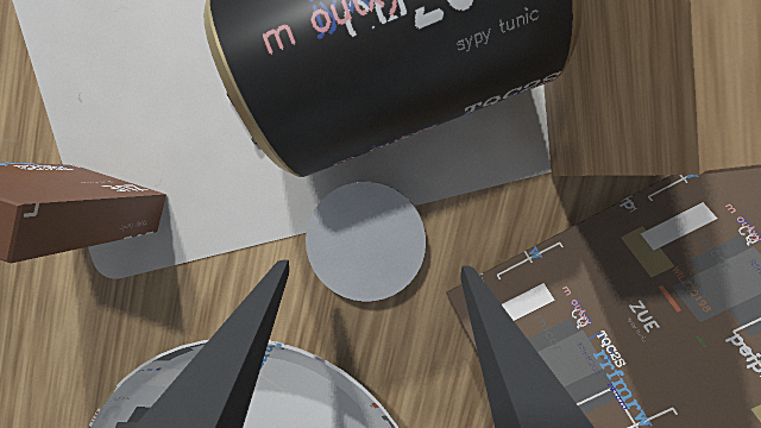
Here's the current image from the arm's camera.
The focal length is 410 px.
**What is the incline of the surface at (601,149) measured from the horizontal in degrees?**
Approx. 90°

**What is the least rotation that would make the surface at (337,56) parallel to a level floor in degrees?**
Approx. 18°

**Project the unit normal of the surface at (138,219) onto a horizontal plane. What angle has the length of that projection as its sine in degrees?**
Approx. 90°

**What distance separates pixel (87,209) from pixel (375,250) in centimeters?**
Approx. 11.4 centimeters

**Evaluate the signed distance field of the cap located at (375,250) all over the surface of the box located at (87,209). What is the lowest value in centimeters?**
Approx. 7.5 centimeters

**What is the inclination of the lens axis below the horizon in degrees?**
Approx. 83°

